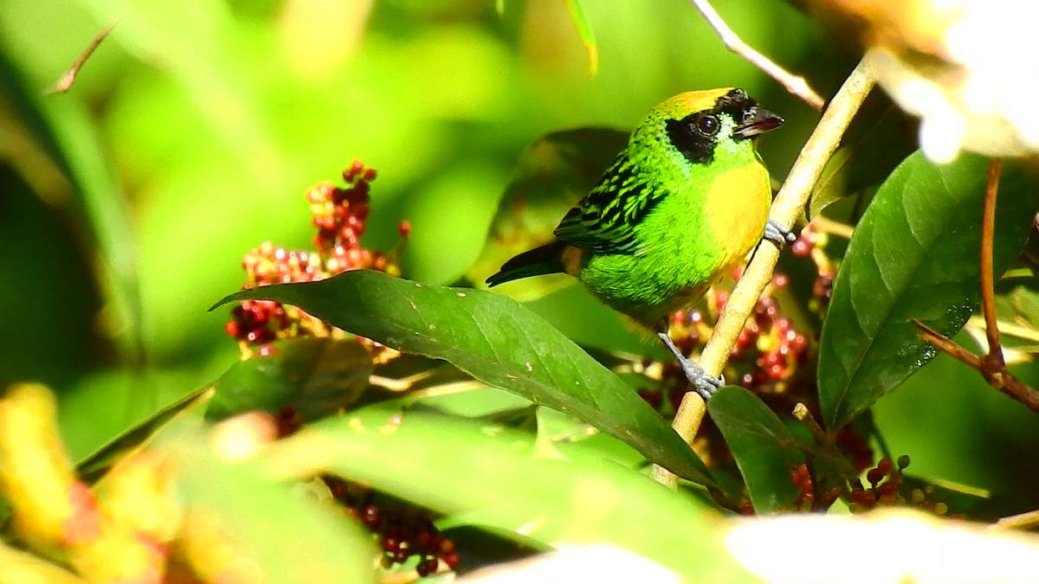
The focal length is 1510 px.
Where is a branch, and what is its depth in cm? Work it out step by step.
Pixel: (768, 251)
Edges: (655, 478), (864, 63)
Apparent span = √((864 − 655)² + (478 − 63)²) = 465 px
Physical span ≈ 15.4 cm
Distance = focal length × physical span ÷ apparent span = 1510 × 15.4 ÷ 465 = 50.0 cm
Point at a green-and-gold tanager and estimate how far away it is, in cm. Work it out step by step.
Pixel: (668, 215)
Edges: (599, 298), (758, 107)
Apparent span = √((758 − 599)² + (298 − 107)²) = 249 px
Physical span ≈ 10.0 cm
Distance = focal length × physical span ÷ apparent span = 1510 × 10.0 ÷ 249 = 60.6 cm
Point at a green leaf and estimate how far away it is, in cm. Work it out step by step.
Pixel: (488, 349)
Edges: (230, 295), (708, 478)
Apparent span = √((708 − 230)² + (478 − 295)²) = 512 px
Physical span ≈ 15.0 cm
Distance = focal length × physical span ÷ apparent span = 1510 × 15.0 ÷ 512 = 44.2 cm
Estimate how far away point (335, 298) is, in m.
0.431
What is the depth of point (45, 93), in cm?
56.1
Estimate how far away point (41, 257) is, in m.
0.592
